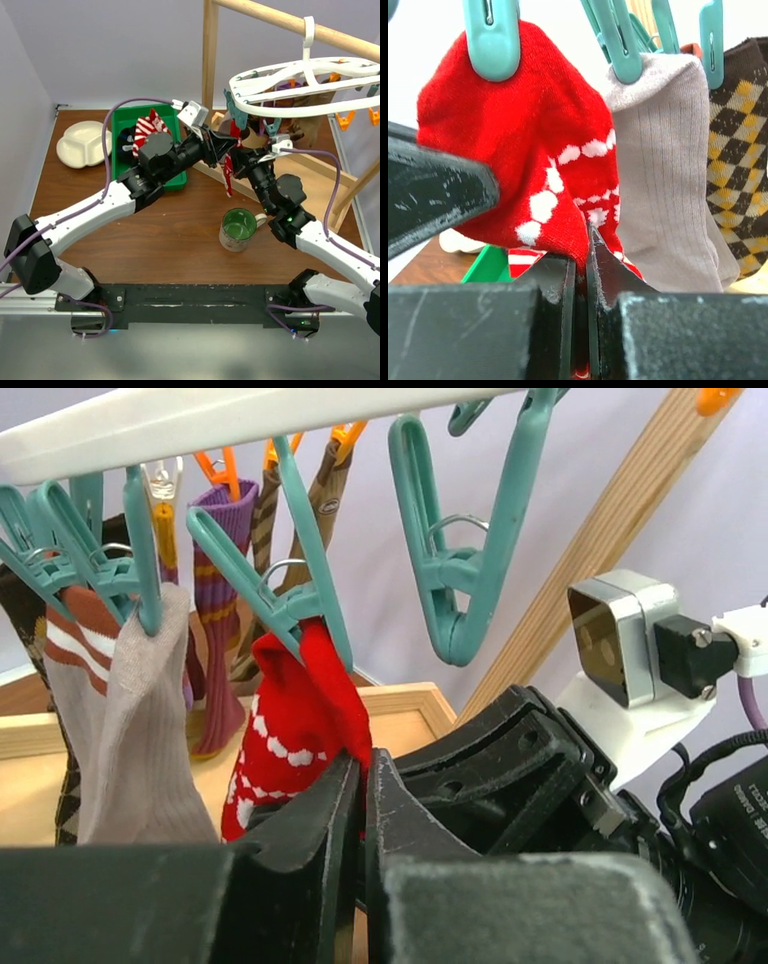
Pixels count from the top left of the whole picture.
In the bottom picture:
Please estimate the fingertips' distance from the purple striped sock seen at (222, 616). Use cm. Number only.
32.2

